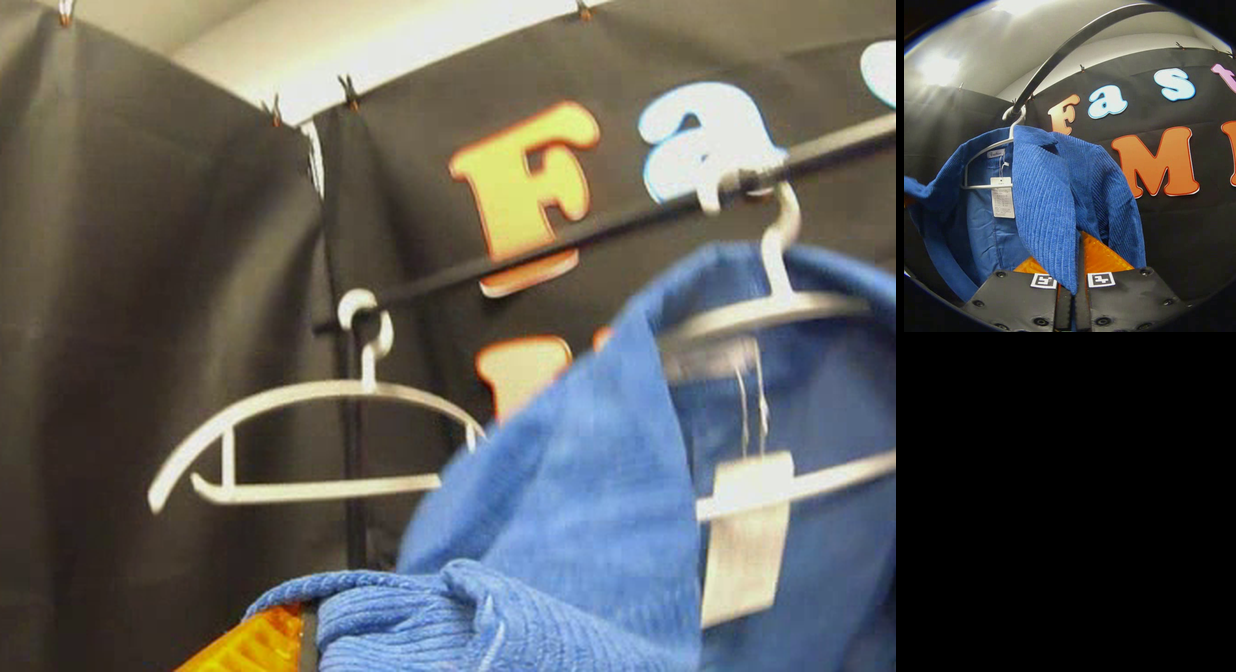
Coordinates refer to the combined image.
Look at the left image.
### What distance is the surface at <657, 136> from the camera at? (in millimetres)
Around 795 millimetres.

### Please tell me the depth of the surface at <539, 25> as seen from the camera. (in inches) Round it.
Roughly 37 inches from the viewpoint.

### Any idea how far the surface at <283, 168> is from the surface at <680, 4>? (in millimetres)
Roughly 911 millimetres in a straight line.

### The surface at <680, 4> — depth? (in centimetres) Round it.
Depth: 79 centimetres.

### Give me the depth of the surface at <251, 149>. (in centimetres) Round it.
It's about 105 centimetres away.

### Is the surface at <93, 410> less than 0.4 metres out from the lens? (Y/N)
N.

